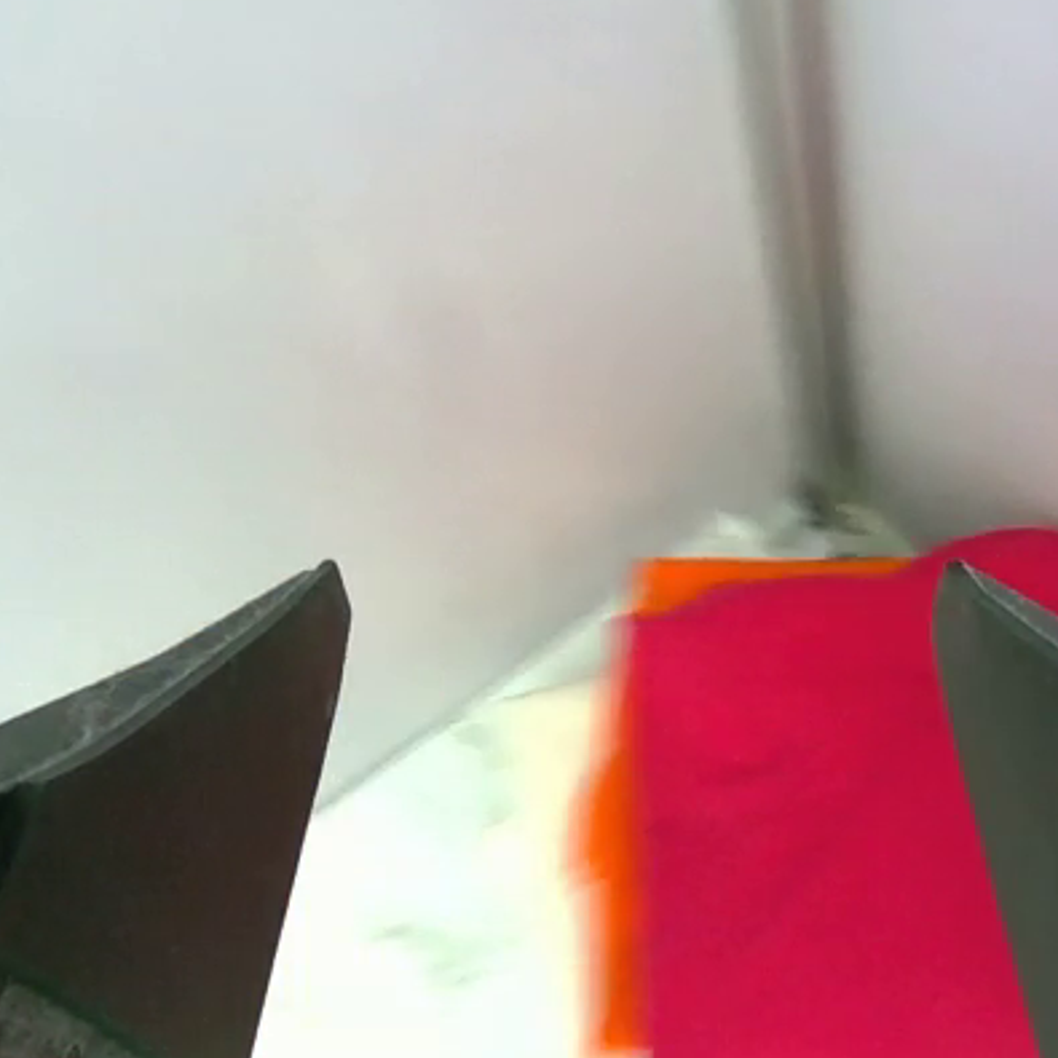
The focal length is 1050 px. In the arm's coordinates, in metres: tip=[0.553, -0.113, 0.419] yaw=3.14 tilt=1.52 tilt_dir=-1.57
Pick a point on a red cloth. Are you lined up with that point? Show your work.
Red cloth: at (823, 933)
Spot straight below the gripper: (809, 983)
Offset right in the picture ≈ 0.007 m
Offset up in the picture ≈ 0.016 m
Picture right, in the arm's axes = (cos(yaw), sin(yaw)) = (cos(3.14), sin(3.14)) = (-1.000, 0.002)
Picture up, in the arm's axes = (-sin(yaw), cos(yaw)) = (-0.002, -1.000)
Move = offset right · picture right + offset up · picture up = 0.007 · (-1.000, 0.002) + 0.016 · (-0.002, -1.000) = (-0.007, -0.016) m
Target = tip + move = (0.553, -0.113) + (-0.007, -0.016) = (0.546, -0.129) m
Distance to move = √((-0.007)² + (-0.016)²) = 0.017 m
Lined up (within 0.02 m)? 0.017 < 0.02, so yes
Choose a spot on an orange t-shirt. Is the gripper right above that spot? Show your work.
Orange t-shirt: at (668, 582)
Spot straight below the gripper: (809, 983)
Offset right in the picture ≈ -0.050 m
Offset up in the picture ≈ 0.182 m
Picture right, in the arm's axes = (cos(yaw), sin(yaw)) = (cos(3.14), sin(3.14)) = (-1.000, 0.002)
Picture up, in the arm's axes = (-sin(yaw), cos(yaw)) = (-0.002, -1.000)
Move = offset right · picture right + offset up · picture up = -0.050 · (-1.000, 0.002) + 0.182 · (-0.002, -1.000) = (0.050, -0.182) m
Target = tip + move = (0.553, -0.113) + (0.050, -0.182) = (0.603, -0.295) m
Distance to move = √(0.050² + (-0.182)²) = 0.189 m
Lined up (within 0.02 m)? 0.189 ≥ 0.02, so no
